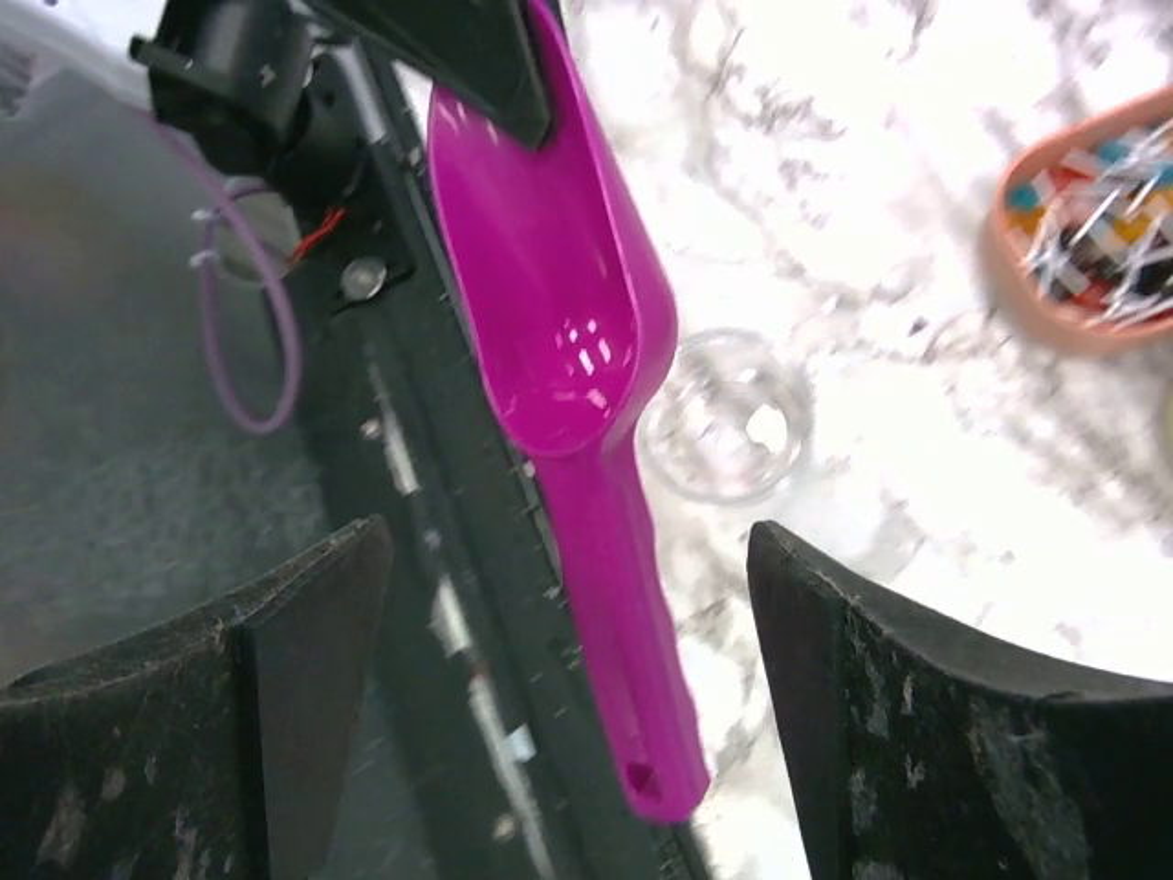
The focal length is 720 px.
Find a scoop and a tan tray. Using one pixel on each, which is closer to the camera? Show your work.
Scoop: at (559, 275), depth ~ 20.8 cm
Tan tray: at (1060, 325), depth ~ 32.1 cm
Compare the depths: 20.8 < 32.1
Closer: scoop
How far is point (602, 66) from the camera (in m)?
0.46
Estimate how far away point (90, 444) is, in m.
0.52
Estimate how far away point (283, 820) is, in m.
0.10
